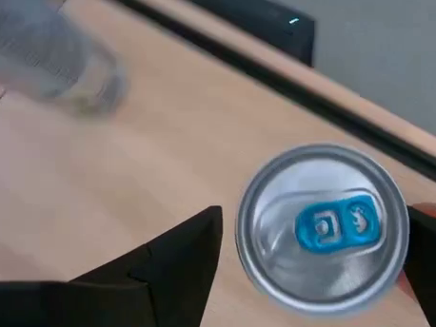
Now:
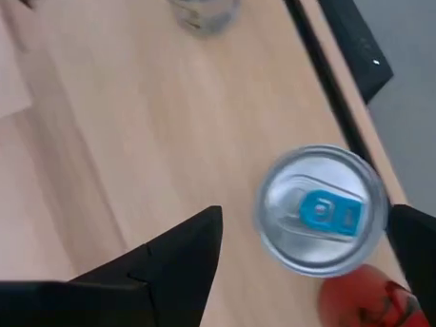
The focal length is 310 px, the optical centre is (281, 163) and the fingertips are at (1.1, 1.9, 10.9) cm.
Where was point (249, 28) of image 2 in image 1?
[145, 76]
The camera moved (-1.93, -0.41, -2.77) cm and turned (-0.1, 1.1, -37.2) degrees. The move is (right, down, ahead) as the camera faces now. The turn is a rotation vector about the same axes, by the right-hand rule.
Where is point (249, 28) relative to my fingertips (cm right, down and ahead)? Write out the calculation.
Same point in image 1: (145, 76)
Lens distortion: small
With the camera's turn undone = (145, 76) rotated by (0.1, -1.1, 37.2) degrees = (219, 8)
Shift in x = 219 - 249 = -30 px
Pixels from centre = 219 - 281 = -62 px
Depth = (focal length × move right - pixels from centre × move ahead) / shift = (310 × (-1.93) - (-62) × (-2.77)) / (-30) = (-598.3 - 171.74) / (-30) = -770.04 / (-30) = 25.7 cm
Right of the camera = (x - centre x) × depth / focal length = (249 - 281) × 25.7 / 310 = -2.7 cm
Down from the camera = (y - centre y) × depth / focal length = (28 - 163) × 25.7 / 310 = -11.2 cm
From the fingertips = (right, down, depth) - fingertips = (-2.7, -11.2, 25.7) - (1.1, 1.9, 10.9) = (-3.8, -13.1, 14.8) cm
If I closed now, would that point be between the fingertips? no
